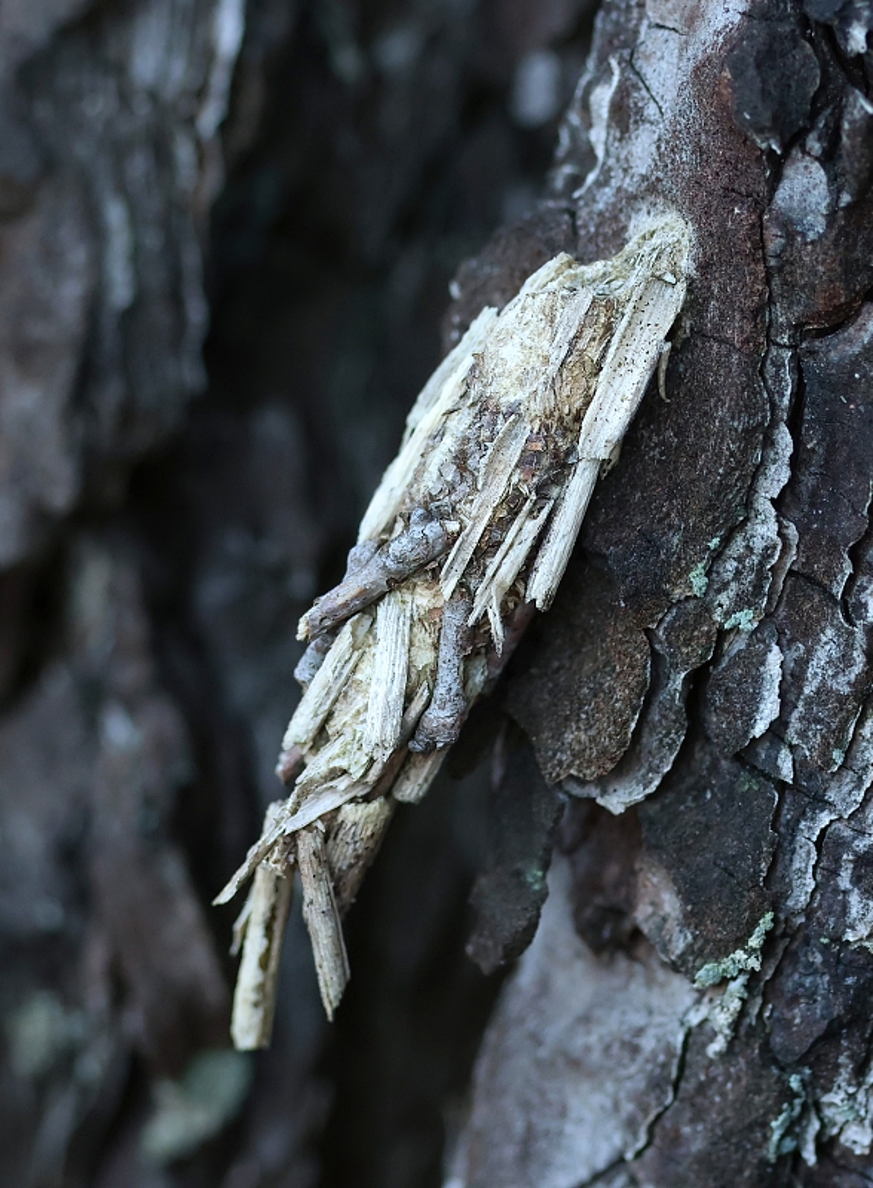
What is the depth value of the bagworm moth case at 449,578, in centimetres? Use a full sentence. From where the picture was taken, the bagworm moth case at 449,578 is about 6.5 cm away.
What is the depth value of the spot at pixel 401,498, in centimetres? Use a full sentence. From where the picture was taken, the spot at pixel 401,498 is about 6.7 cm away.
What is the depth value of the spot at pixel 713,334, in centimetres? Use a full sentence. From where the picture was taken, the spot at pixel 713,334 is about 6.5 cm away.
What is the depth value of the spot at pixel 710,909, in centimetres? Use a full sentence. From where the picture was taken, the spot at pixel 710,909 is about 7.0 cm away.
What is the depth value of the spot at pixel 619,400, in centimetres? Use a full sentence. From where the picture was taken, the spot at pixel 619,400 is about 6.4 cm away.
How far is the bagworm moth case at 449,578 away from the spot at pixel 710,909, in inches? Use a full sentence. A string stretched from the bagworm moth case at 449,578 to the spot at pixel 710,909 would measure 0.7 in.
